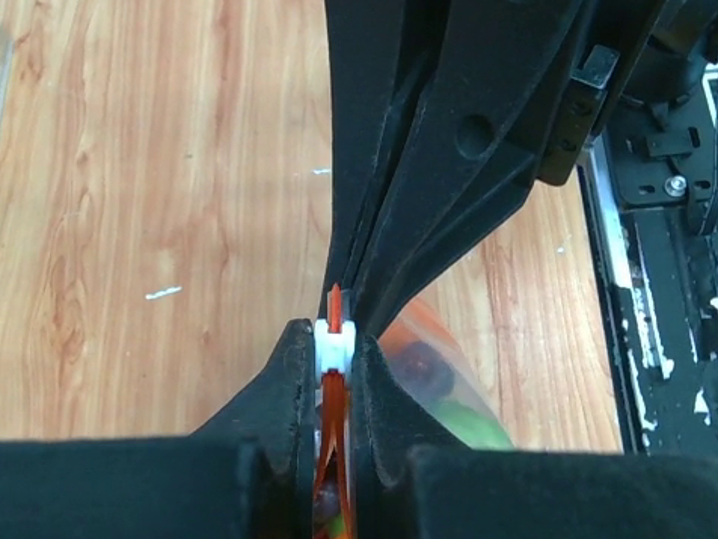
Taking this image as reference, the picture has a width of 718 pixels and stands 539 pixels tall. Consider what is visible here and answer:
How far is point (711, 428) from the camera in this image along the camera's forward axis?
1.158 feet

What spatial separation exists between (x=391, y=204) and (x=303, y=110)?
33.1 cm

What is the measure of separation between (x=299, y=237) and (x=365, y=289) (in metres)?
0.272

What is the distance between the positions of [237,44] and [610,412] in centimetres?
38.3

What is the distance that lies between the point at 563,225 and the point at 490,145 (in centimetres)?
30.1

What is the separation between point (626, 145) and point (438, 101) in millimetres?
337

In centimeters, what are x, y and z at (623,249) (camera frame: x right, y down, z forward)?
(17.4, -1.3, 39.2)

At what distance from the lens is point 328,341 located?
130 mm

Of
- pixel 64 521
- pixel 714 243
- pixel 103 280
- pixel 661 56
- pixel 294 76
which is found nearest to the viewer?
pixel 64 521

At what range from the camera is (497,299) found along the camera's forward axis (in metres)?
0.389

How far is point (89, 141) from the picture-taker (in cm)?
45.6

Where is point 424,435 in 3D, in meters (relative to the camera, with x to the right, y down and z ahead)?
(0.009, 0.023, 0.083)

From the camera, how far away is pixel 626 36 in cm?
13.3

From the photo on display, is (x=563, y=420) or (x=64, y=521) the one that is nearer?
(x=64, y=521)

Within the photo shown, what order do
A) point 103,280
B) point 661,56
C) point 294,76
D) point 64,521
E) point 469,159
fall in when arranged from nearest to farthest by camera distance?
point 64,521 → point 469,159 → point 661,56 → point 103,280 → point 294,76

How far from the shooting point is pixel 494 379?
14.73 inches

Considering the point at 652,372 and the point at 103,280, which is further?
the point at 103,280

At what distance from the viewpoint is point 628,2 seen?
12.6 centimetres

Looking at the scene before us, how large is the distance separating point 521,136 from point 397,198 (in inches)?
1.62

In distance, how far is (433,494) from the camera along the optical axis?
33mm

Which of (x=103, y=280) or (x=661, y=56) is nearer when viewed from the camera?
(x=661, y=56)

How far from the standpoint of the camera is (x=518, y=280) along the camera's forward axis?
1.285ft

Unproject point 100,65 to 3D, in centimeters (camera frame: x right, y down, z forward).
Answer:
(-21.5, -16.9, 47.8)
